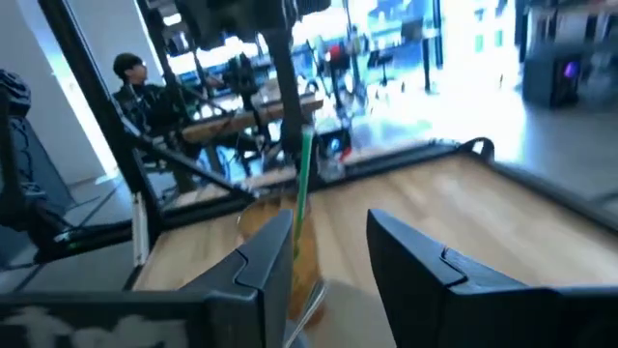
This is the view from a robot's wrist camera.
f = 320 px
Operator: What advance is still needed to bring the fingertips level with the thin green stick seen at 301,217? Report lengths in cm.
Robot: 20.3 cm
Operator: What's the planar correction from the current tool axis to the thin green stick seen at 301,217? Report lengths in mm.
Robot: 17 mm to the left, 108 mm down
